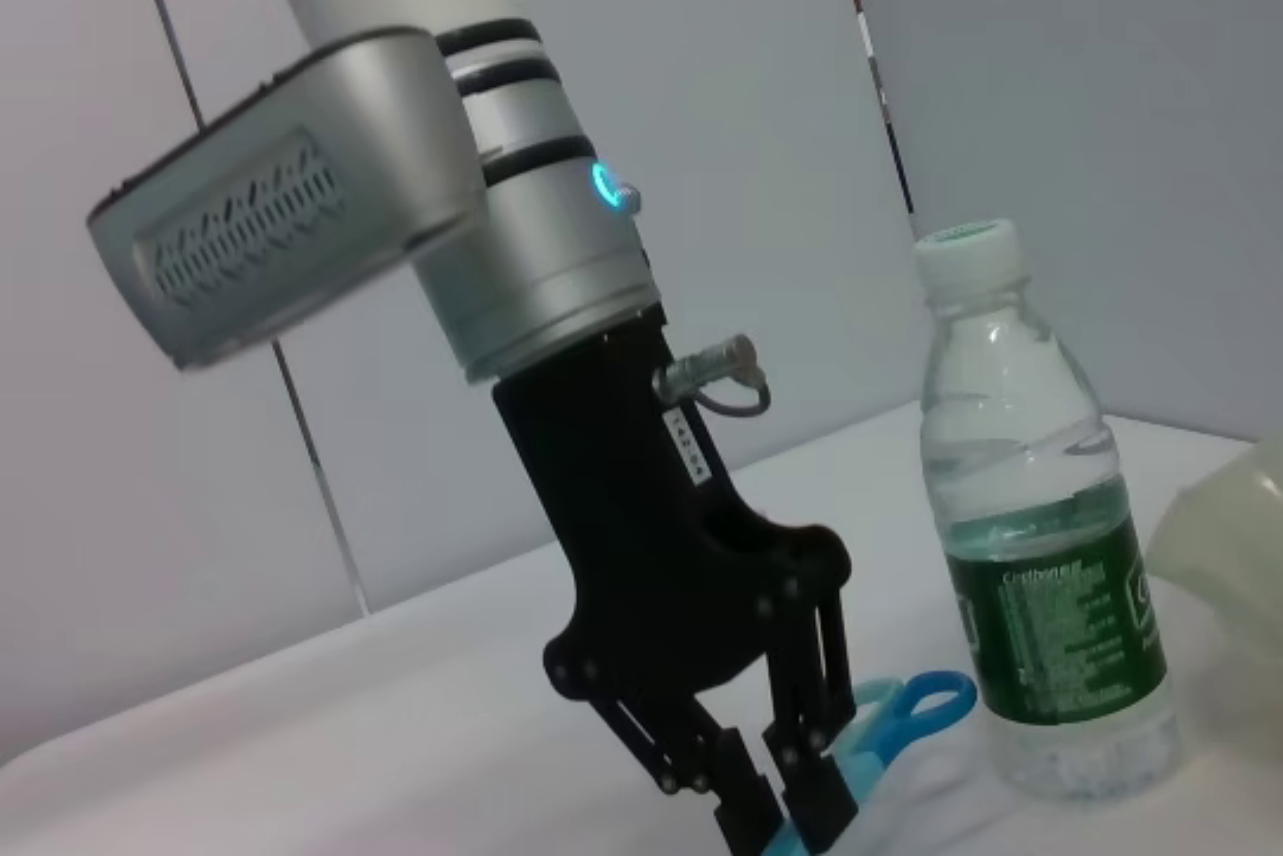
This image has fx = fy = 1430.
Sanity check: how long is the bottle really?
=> 178 mm
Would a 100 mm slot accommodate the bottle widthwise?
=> Yes
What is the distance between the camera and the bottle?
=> 425 mm
